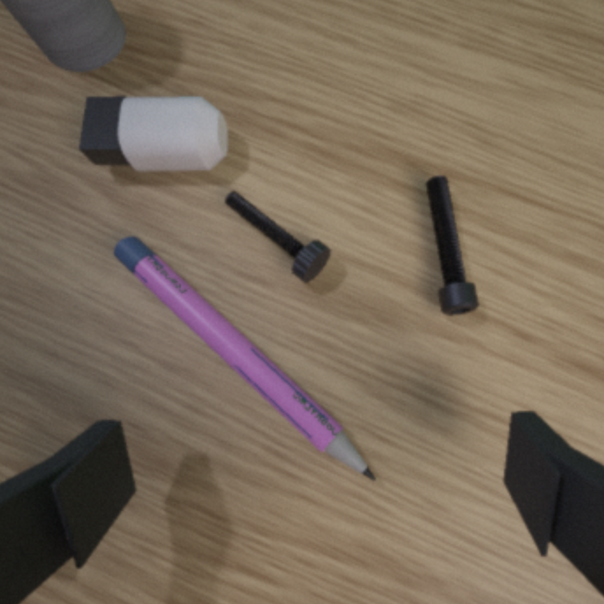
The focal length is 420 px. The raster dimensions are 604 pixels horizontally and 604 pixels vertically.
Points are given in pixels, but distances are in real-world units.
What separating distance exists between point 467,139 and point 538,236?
46 mm

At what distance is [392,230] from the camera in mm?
150

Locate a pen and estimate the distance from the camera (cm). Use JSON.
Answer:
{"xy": [239, 353], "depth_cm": 13.3}

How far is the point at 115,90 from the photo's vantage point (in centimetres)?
18.1

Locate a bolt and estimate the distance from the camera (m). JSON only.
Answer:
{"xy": [450, 251], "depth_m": 0.135}

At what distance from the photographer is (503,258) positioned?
0.141m

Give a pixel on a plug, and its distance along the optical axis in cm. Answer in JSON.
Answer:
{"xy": [153, 132], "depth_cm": 15.1}

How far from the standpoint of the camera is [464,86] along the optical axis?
16.4cm

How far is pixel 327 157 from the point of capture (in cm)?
16.2

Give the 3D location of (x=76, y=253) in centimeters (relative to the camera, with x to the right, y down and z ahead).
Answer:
(-7.7, -1.6, 16.2)

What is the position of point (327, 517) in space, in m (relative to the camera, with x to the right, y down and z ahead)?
(0.009, 0.066, 0.124)

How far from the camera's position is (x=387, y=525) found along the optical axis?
0.398ft

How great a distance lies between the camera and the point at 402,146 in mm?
159

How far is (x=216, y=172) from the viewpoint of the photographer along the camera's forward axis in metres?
0.165
